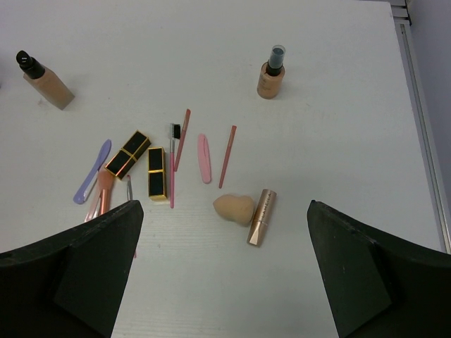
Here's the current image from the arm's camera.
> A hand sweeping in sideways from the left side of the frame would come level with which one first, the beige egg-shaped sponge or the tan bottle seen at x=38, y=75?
the tan bottle
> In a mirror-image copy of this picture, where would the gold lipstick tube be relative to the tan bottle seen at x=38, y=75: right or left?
left
